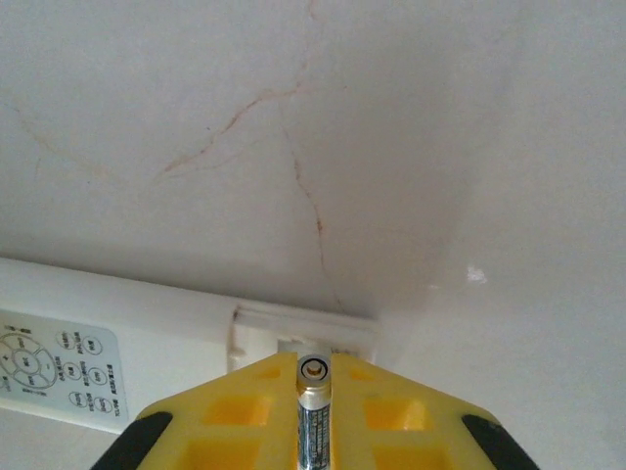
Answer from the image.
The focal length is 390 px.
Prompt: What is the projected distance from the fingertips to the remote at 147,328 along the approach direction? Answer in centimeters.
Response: Approximately 1.0cm.

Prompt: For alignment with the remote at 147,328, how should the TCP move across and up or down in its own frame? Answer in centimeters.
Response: Left by 4.5cm and up by 0.4cm.

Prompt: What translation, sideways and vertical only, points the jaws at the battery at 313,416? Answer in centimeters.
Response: Left by 0.1cm and down by 0.7cm.

